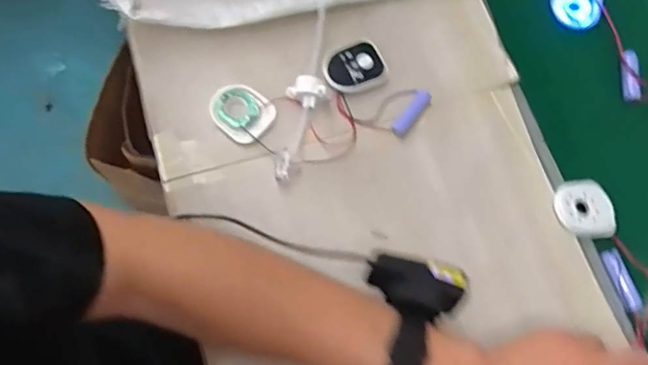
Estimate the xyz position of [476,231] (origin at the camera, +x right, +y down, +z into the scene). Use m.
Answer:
(0.136, 0.044, 0.464)

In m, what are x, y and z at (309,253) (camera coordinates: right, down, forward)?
(-0.011, 0.054, 0.394)

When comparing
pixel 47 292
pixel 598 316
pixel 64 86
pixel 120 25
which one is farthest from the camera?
pixel 64 86

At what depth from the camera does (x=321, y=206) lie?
461 millimetres

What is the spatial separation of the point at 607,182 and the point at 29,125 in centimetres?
148.4

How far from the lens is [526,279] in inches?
17.91

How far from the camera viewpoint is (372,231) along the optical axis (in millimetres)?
462

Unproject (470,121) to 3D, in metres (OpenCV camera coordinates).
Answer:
(0.138, -0.057, 0.492)

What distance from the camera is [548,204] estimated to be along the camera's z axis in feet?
1.526

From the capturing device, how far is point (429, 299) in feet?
1.166

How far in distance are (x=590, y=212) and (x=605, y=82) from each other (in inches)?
6.22

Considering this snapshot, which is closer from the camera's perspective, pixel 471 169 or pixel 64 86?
pixel 471 169

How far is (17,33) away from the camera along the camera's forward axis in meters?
1.499

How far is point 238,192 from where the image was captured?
1.515ft

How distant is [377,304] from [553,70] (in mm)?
394

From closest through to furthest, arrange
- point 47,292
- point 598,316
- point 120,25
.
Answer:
point 47,292 < point 598,316 < point 120,25

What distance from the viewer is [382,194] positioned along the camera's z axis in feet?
1.536

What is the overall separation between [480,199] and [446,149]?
0.179 ft

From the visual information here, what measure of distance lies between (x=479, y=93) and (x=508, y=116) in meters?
0.035

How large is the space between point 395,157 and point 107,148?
0.719 meters

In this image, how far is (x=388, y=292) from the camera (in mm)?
361

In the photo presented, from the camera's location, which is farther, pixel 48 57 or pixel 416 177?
pixel 48 57

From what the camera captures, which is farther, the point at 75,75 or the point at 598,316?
the point at 75,75
